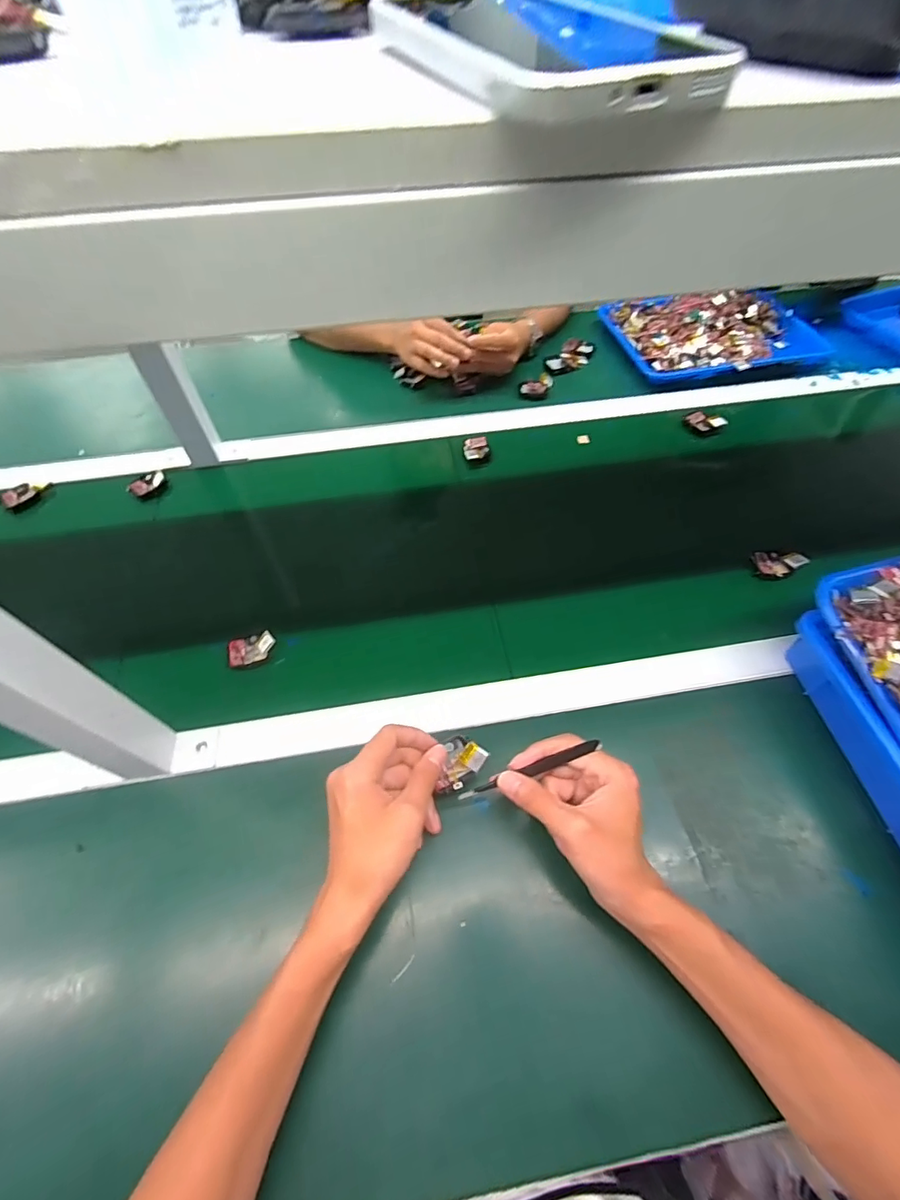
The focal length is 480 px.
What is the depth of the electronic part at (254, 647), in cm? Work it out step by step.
Edges: (227, 657), (276, 642)
True size ≈ 5.4 cm
Apparent size = √((276 − 227)² + (657 − 642)²) = 51 px
Depth = focal length × true size / apparent size = 480 × 5.4 / 51 = 50.8 cm
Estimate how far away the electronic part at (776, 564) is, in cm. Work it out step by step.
Edges: (750, 561), (810, 561)
True size ≈ 7.1 cm
Apparent size = 810 − 750 = 60 px
Depth = focal length × true size / apparent size = 480 × 7.1 / 60 = 56.8 cm
